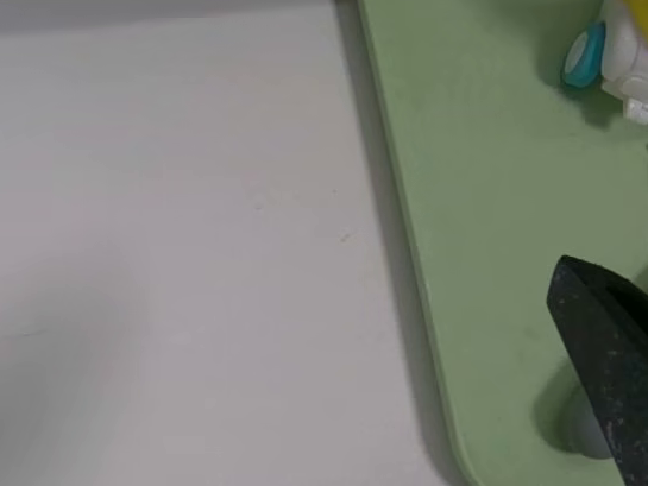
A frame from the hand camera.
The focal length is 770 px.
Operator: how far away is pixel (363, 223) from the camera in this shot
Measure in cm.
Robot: 31.2 centimeters
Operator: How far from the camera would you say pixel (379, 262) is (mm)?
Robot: 308 millimeters
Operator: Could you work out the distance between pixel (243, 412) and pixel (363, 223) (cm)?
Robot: 9.0 centimeters
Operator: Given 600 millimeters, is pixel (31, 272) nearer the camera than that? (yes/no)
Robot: yes
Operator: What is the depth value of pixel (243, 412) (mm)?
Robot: 277 millimeters
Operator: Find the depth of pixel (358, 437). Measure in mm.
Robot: 283 millimeters
